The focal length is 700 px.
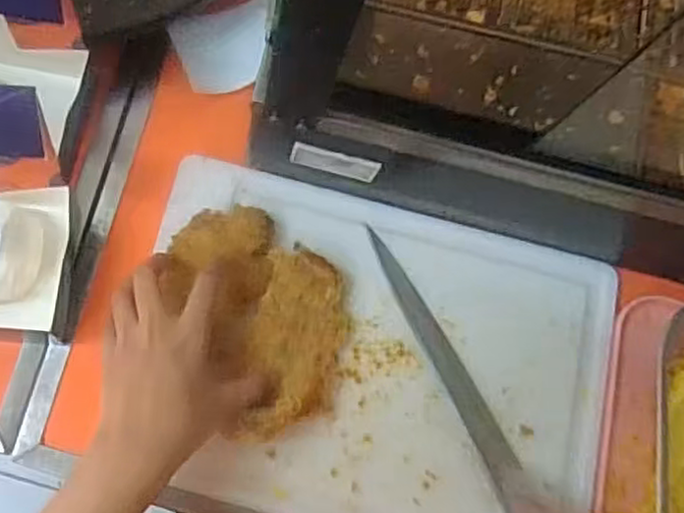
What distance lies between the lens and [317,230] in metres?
0.56

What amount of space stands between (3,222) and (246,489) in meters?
0.26

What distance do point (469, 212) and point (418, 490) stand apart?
212 millimetres

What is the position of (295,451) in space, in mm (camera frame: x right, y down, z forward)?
(-37, 139, 507)

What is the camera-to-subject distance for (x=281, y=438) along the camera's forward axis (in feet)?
1.67

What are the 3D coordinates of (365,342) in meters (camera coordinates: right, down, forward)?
(0.012, 0.064, 0.539)

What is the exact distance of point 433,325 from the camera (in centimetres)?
55.6

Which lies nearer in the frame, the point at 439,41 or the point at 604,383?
the point at 439,41

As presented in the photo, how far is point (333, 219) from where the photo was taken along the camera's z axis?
55.9 centimetres

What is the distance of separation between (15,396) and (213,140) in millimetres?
261

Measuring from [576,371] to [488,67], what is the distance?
239 millimetres

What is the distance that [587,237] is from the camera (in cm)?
58.0

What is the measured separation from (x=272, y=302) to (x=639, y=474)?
28.9 centimetres

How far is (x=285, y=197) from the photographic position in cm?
55.7

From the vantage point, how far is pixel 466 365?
0.55 m

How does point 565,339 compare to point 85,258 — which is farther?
point 565,339

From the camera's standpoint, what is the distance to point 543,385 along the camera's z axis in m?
0.56

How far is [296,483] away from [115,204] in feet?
0.83

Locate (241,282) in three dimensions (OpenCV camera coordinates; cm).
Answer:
(-7.7, 1.9, 51.1)

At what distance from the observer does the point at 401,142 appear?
49.6cm
